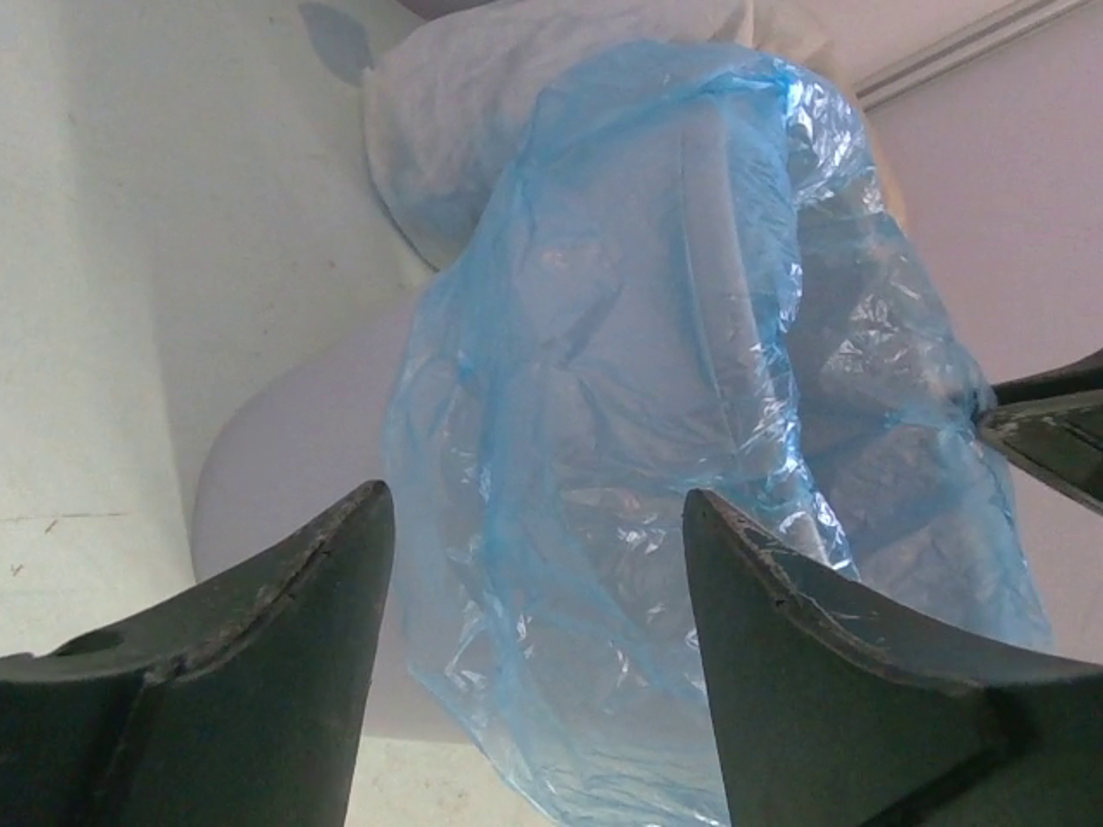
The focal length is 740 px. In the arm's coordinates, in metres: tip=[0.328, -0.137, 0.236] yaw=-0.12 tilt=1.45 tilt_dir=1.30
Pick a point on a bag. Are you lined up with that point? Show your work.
Bag: pixel (673, 378)
Where the gripper would land if it went straight down: (63, 648)
Error right in the image ~ 0.025 m
Error up in the image ~ 0.034 m
Image right, in the arm's axes = (cos(yaw), sin(yaw)) = (cos(-0.12), sin(-0.12)) = (0.993, -0.120)
Image up, in the arm's axes = (-sin(yaw), cos(yaw)) = (0.120, 0.993)
Move = error right * image right + error up * image up = 0.025 * (0.993, -0.120) + 0.034 * (0.120, 0.993) = (0.029, 0.031) m
Goal = tip + move = (0.328, -0.137) + (0.029, 0.031) = (0.357, -0.106) m
Distance to move = sqrt(0.029**2 + 0.031**2) = 0.042 m
Lined up (within 0.02 m)? 0.042 >= 0.02, so no
